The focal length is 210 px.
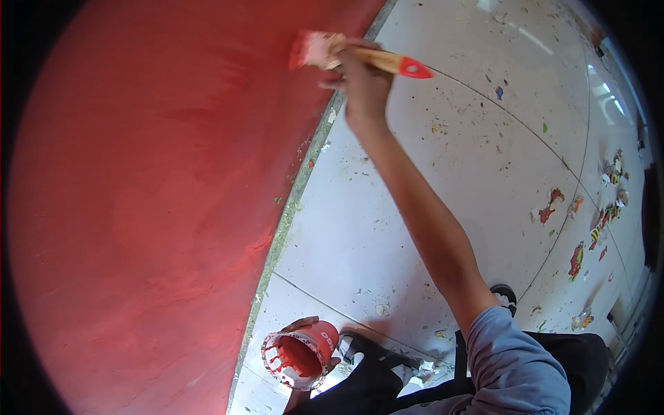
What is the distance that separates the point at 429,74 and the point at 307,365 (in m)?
0.421

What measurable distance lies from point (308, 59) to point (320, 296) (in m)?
0.494

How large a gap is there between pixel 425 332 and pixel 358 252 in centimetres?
27.3

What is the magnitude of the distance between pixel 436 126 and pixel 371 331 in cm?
50.3

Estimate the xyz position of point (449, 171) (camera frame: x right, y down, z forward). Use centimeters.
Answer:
(22.7, -8.6, 36.3)

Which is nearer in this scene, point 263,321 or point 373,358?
point 373,358

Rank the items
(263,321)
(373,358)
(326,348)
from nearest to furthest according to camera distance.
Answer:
(326,348), (373,358), (263,321)

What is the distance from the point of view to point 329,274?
19.32 inches

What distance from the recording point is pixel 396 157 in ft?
0.739

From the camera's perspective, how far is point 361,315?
1.592 ft

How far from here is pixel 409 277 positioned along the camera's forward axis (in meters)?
0.433

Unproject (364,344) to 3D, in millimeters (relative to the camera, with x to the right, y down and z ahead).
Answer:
(82, 323, 467)

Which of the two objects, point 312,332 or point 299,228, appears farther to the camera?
point 299,228

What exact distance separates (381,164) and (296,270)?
366 millimetres

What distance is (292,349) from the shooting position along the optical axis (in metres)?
0.278

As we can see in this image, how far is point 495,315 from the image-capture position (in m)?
0.159

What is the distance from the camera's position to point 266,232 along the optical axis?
456mm

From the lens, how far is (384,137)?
0.721ft

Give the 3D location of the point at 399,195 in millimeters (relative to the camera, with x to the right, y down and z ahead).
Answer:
(81, -25, 247)

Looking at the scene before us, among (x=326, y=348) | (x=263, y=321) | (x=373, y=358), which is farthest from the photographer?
(x=263, y=321)

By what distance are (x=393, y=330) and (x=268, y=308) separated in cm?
36.4

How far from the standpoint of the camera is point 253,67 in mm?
190

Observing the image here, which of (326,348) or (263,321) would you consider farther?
(263,321)
